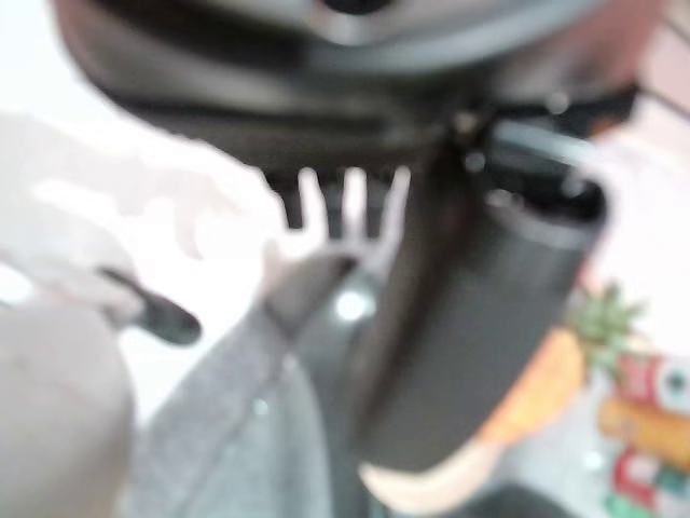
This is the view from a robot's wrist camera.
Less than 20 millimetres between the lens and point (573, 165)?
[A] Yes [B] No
B
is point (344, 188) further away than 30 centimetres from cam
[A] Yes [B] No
B
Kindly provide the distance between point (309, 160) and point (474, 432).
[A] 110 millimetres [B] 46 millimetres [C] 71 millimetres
C
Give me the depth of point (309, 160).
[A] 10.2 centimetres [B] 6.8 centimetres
B
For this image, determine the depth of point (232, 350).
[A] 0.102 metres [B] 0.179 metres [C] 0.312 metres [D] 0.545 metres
C
